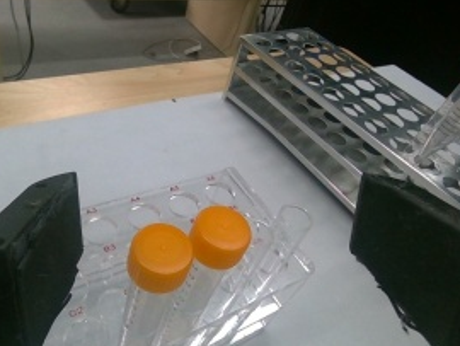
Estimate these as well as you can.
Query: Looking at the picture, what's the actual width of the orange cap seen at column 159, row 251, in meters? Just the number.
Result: 0.020
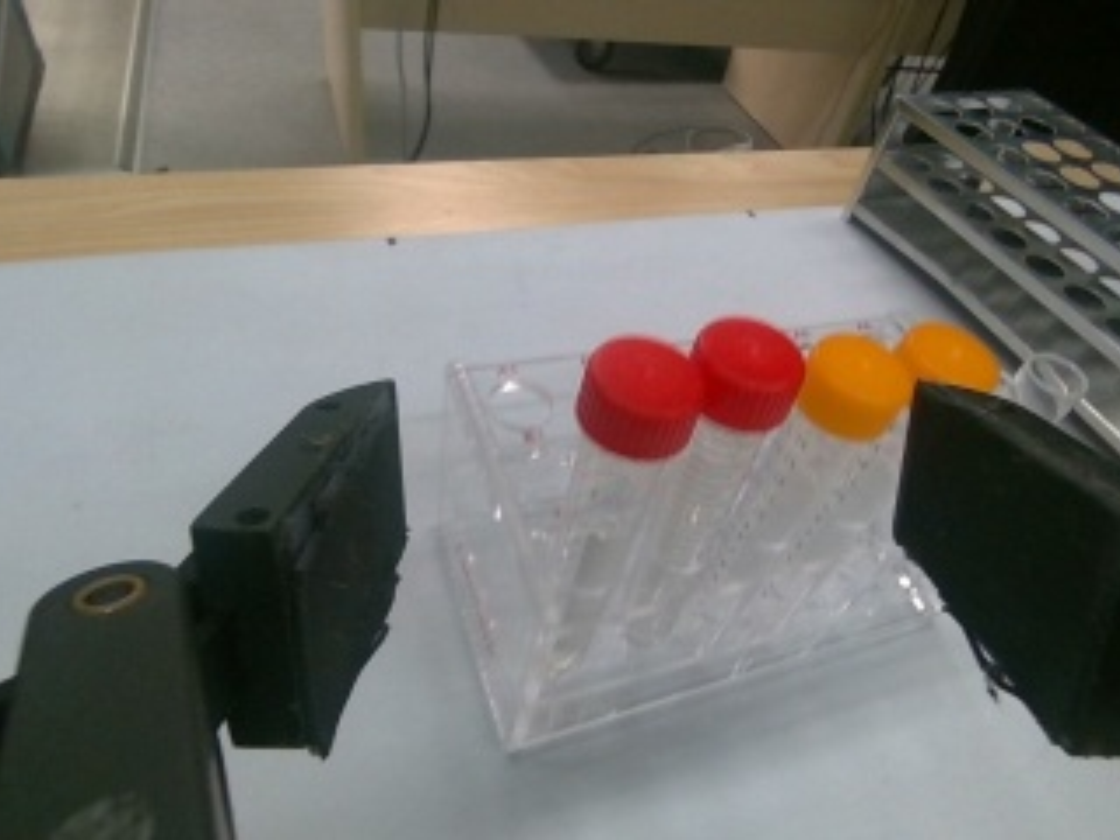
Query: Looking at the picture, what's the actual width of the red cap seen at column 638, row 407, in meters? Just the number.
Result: 0.020
